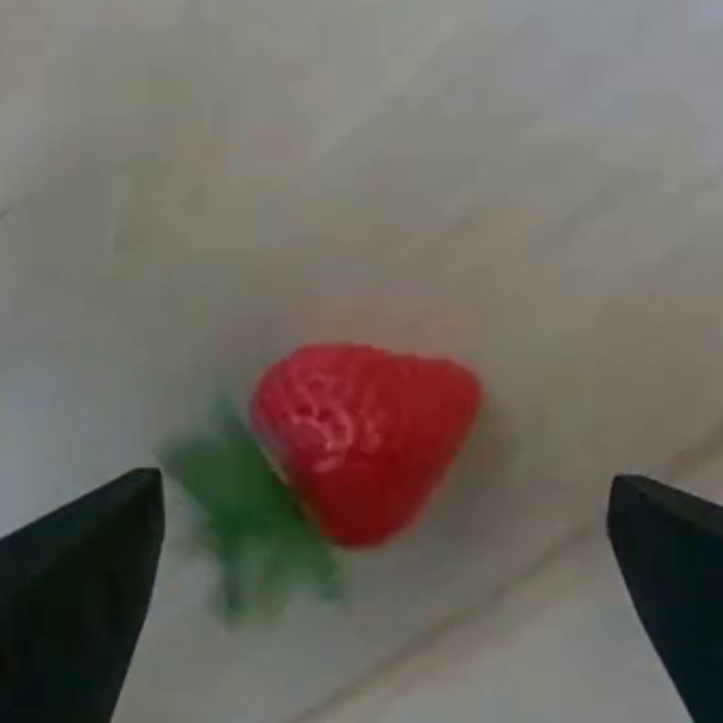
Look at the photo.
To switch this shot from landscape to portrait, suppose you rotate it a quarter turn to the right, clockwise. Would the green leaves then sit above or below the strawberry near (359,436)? above
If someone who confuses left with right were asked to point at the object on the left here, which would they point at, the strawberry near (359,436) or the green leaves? the strawberry
